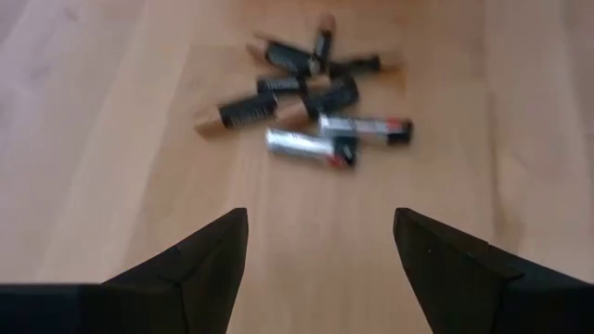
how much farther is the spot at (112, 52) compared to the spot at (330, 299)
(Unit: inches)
The spot at (112, 52) sits 2.4 inches further back.
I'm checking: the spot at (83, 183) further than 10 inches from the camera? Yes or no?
No
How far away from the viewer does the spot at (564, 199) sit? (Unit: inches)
That's 5.9 inches.
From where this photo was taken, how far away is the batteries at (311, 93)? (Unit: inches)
The batteries at (311, 93) sits about 6.8 inches away.
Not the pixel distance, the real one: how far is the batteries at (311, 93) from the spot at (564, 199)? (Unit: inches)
~5.6 inches
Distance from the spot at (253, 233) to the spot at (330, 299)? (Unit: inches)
About 2.0 inches, straight-line.
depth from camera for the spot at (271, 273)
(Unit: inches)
Looks like 5.9 inches.
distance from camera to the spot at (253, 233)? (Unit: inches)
Looks like 6.1 inches.
